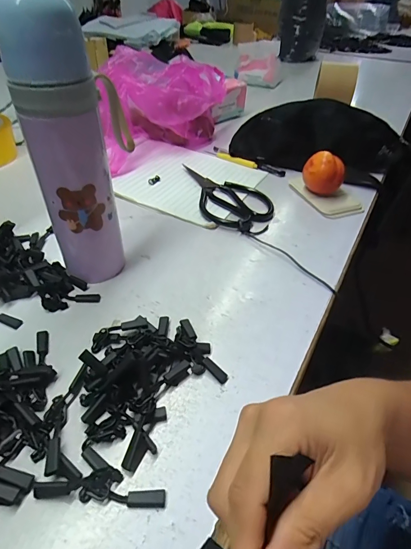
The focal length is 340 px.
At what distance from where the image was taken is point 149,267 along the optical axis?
388mm

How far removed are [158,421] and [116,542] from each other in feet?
0.240

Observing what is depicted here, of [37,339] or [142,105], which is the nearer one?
[37,339]

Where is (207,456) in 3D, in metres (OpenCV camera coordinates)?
(0.001, 0.127, 0.250)

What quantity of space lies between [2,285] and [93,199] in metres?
0.132

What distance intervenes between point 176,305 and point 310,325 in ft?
0.436

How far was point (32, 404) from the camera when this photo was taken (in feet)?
0.891

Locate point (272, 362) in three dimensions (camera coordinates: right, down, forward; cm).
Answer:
(5.9, 7.6, 30.6)

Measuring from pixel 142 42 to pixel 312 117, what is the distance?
85.3cm

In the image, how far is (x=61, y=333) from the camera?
322 millimetres

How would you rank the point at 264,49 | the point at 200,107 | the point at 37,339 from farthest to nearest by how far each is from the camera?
the point at 264,49, the point at 200,107, the point at 37,339

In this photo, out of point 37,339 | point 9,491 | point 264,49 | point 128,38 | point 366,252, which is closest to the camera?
point 9,491

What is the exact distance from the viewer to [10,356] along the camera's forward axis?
297 millimetres

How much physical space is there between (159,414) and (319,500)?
0.448 ft

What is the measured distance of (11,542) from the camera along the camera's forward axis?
21.4 cm

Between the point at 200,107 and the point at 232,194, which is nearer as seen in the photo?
the point at 232,194

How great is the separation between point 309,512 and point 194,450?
10.9 centimetres

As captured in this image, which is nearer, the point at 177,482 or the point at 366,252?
the point at 177,482

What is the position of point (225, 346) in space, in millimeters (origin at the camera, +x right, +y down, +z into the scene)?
(19, 65, 316)

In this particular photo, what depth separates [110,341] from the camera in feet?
1.026

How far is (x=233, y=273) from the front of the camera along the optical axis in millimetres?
383

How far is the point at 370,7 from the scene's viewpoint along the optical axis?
1750 millimetres

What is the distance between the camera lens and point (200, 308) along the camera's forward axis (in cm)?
34.9
